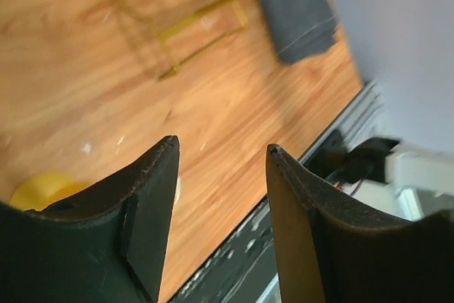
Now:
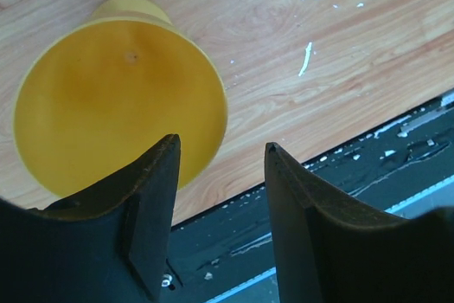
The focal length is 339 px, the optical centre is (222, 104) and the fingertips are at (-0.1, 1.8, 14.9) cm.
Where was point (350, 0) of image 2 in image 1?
[196, 145]
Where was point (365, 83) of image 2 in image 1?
[220, 197]
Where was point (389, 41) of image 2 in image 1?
[226, 165]
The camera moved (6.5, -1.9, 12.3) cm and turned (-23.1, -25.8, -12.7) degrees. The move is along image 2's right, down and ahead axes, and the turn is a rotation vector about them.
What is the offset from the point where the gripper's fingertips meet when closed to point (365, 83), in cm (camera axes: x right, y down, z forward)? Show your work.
In image 1: (220, 197)
Lens distortion: small, but the point shifts too little to triangulate reliably
Estimated depth ~ 35.2 cm
Right of the camera = (x - centre x) * depth / focal length = (365 - 222) * 35.2 / 339 = 14.8 cm
Down from the camera = (y - centre y) * depth / focal length = (83 - 104) * 35.2 / 339 = -2.2 cm
From the fingertips = (right, down, depth) - fingertips = (14.8, -2.2, 35.2) - (-0.1, 1.8, 14.9) = (14.9, -4.0, 20.3) cm
Would the fingertips close on that exact spot? no
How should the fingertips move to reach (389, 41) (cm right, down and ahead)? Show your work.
In image 1: (226, 165)
Lens distortion: small
Without the rotation = (226, 165) rotated by (23.1, 25.8, 12.7) degrees = (393, 42)
Parallax in x = 393 - 389 = 4 px, too small to triangulate
Estimated depth ~ 34.1 cm
Right of the camera ~ 17.0 cm
Down from the camera ~ -6.4 cm
From the fingertips = (right, down, depth) - fingertips = (17.0, -6.4, 34.1) - (-0.1, 1.8, 14.9) = (17.1, -8.2, 19.2) cm
Would the fingertips close on that exact spot? no
